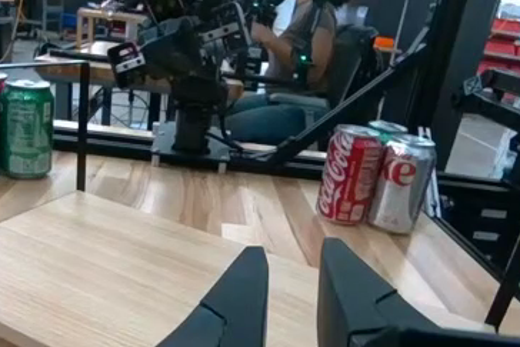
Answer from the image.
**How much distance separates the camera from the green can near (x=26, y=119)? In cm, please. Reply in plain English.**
Looking through the camera, the green can near (x=26, y=119) is about 59cm away.

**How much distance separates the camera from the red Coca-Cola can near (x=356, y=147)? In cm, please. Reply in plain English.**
Looking through the camera, the red Coca-Cola can near (x=356, y=147) is about 58cm away.

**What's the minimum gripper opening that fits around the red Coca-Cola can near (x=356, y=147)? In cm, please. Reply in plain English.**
In reality, the red Coca-Cola can near (x=356, y=147) is 6cm wide.

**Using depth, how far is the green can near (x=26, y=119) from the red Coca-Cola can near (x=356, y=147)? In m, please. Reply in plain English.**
Going straight from the green can near (x=26, y=119) to the red Coca-Cola can near (x=356, y=147) covers 0.42m.

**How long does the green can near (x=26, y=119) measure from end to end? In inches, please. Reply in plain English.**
From one end to the other, the green can near (x=26, y=119) is roughly 5in.

